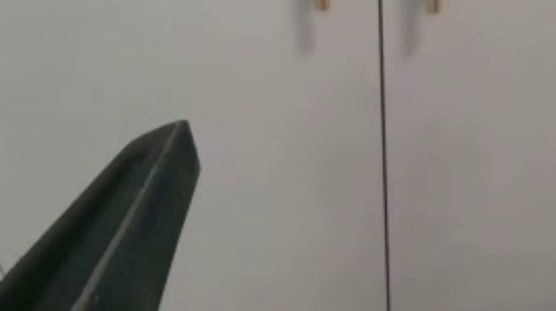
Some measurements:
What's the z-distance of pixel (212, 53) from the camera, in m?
0.550 m
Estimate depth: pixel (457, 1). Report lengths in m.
0.485 m
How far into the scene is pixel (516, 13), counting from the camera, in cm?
48.0 cm
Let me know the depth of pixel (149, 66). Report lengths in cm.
56.8 cm
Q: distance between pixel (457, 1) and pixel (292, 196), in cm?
23.4 cm
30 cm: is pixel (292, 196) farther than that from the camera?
yep
